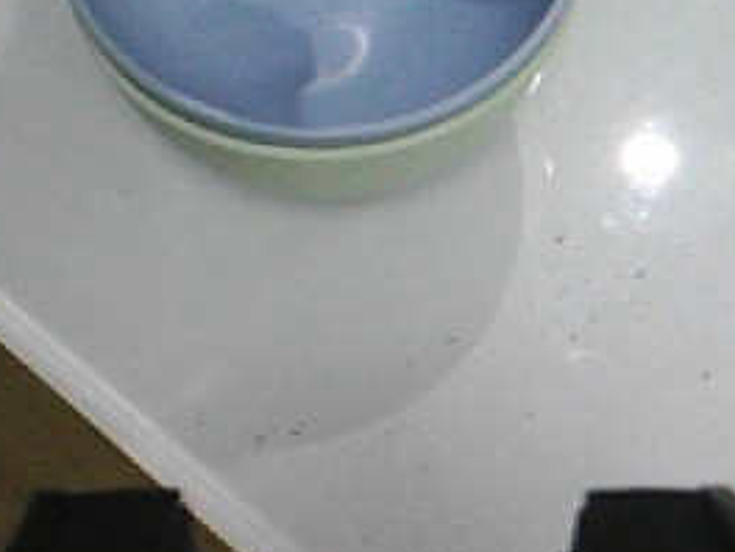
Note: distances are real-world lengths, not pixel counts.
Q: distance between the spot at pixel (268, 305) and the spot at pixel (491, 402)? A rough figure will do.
7 cm.
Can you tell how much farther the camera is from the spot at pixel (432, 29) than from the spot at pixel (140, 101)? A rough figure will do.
5 cm.
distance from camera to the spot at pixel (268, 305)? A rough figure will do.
37 cm.
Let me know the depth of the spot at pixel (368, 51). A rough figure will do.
39 cm.
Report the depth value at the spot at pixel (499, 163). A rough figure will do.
39 cm.
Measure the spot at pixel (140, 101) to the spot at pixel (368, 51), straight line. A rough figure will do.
8 cm.
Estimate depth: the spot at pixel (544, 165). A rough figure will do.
39 cm.
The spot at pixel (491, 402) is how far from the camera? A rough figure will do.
36 cm.
